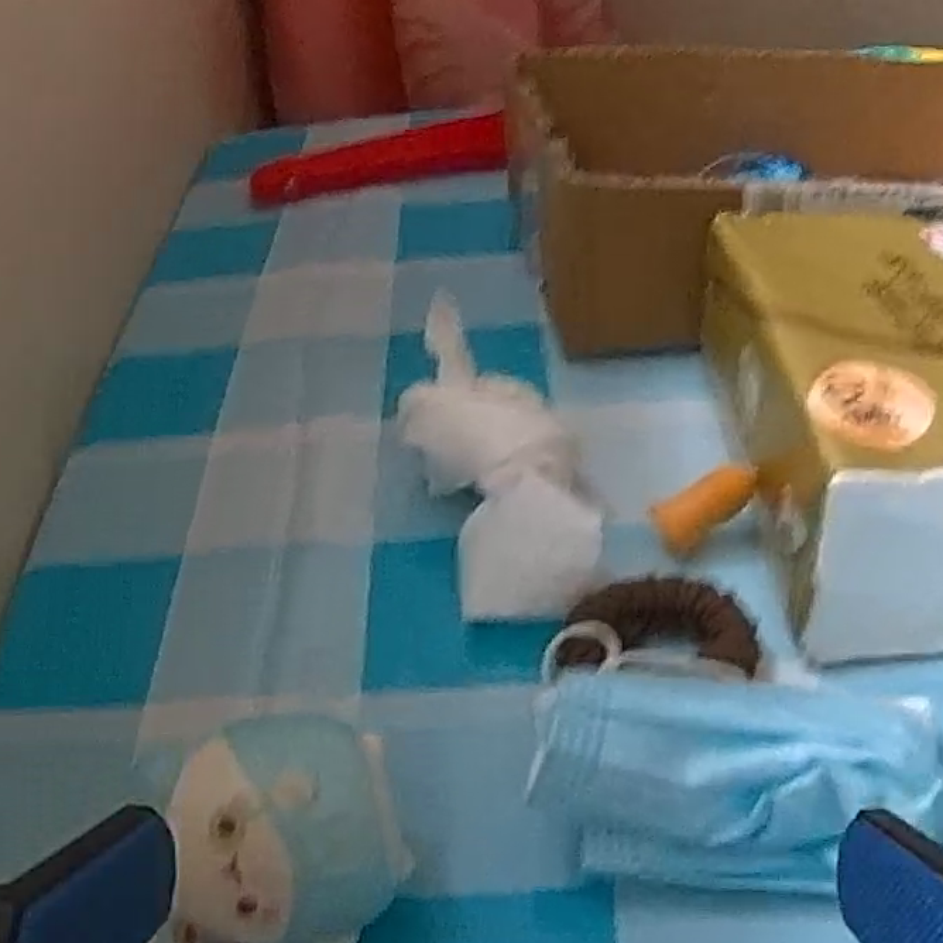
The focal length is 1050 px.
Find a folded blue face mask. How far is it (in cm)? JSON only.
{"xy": [730, 781], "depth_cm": 19.4}
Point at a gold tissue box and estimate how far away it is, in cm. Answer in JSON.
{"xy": [928, 414], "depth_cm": 22.4}
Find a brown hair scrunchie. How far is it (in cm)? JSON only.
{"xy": [667, 619], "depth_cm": 25.5}
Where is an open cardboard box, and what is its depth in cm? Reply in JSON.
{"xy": [801, 188], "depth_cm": 30.9}
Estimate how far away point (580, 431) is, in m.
0.33
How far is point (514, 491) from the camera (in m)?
0.26
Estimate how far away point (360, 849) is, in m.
0.18
